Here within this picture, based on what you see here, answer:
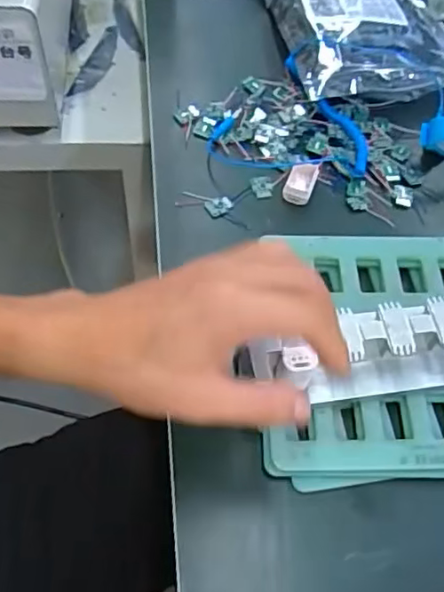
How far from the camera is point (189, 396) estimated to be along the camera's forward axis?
0.281m

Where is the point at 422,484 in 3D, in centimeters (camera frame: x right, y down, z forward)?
(13.0, 12.2, 38.3)

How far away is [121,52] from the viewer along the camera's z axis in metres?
0.714

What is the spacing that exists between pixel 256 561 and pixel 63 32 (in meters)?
0.617

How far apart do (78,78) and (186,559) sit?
21.22 inches

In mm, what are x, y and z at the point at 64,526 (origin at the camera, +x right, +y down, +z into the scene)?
(-129, 189, 489)

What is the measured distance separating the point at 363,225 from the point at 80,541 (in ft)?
1.143

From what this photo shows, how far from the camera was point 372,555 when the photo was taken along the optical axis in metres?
0.357

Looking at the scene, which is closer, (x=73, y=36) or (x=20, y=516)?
(x=20, y=516)

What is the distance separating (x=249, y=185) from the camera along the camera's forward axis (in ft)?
1.639

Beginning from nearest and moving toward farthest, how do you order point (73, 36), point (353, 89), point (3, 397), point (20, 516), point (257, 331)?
1. point (257, 331)
2. point (20, 516)
3. point (353, 89)
4. point (73, 36)
5. point (3, 397)

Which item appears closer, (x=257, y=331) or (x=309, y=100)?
(x=257, y=331)

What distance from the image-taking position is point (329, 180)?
509mm

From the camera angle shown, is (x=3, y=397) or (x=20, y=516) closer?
(x=20, y=516)

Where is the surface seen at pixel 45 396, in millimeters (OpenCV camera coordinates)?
(-249, 143, 845)

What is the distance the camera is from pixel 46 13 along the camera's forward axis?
0.691 meters

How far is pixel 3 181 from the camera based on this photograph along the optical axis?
4.406ft

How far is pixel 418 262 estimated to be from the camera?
1.508 feet

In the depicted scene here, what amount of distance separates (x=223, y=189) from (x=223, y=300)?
0.803ft

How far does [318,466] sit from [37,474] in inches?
10.18

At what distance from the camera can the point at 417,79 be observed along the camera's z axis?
541 millimetres

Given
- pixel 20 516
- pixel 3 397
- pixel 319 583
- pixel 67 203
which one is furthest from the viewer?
pixel 67 203
